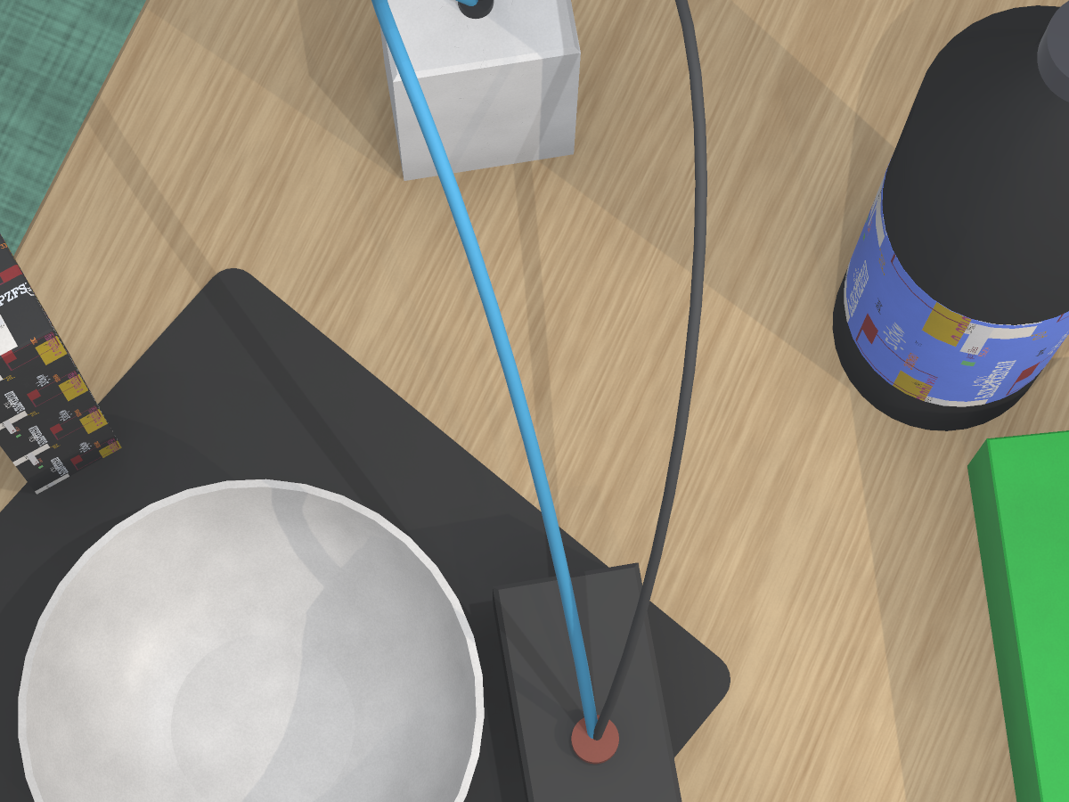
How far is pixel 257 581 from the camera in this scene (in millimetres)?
1088

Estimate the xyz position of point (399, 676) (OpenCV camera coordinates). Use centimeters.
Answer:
(-5.3, 10.8, 107.9)

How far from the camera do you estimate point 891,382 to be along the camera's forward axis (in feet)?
3.544

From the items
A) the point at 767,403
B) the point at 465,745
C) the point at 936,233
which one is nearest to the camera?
the point at 936,233

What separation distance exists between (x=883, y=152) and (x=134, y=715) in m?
0.383

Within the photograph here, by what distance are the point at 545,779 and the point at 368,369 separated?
19.1cm

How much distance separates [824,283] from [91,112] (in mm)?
312

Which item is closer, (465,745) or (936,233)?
(936,233)

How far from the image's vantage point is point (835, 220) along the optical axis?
114.1 cm

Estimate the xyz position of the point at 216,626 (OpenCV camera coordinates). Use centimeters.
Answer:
(-12.5, 8.9, 109.1)

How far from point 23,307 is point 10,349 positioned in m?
0.015

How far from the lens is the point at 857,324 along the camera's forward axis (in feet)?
3.514

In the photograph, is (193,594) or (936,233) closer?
(936,233)

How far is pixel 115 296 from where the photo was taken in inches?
44.50

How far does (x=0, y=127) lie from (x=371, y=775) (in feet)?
2.843

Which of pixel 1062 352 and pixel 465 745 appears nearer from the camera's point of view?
pixel 465 745

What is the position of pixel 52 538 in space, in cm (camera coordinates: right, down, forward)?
(-19.3, 5.5, 110.4)

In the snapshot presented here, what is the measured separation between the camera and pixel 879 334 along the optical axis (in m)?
1.048

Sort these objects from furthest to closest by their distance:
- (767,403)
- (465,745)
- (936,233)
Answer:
(767,403) → (465,745) → (936,233)

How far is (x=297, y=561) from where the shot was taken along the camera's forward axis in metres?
1.083

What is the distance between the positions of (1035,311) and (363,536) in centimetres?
27.6

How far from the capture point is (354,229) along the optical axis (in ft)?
3.735

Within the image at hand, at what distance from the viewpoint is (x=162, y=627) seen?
1.084m
